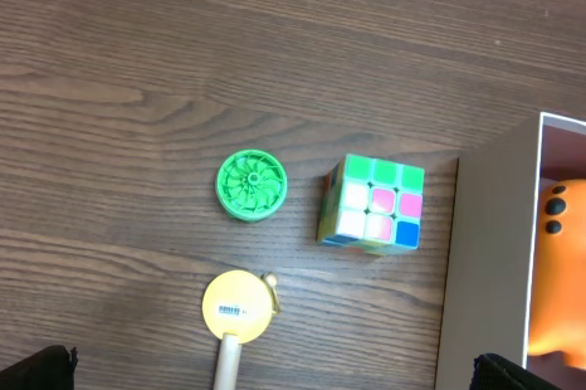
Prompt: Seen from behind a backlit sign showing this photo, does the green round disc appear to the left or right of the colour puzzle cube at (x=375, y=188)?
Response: right

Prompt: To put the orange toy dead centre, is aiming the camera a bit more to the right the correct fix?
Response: yes

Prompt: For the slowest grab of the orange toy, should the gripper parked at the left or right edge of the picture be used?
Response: left

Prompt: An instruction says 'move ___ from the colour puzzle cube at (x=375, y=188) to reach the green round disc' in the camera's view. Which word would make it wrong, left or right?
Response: right

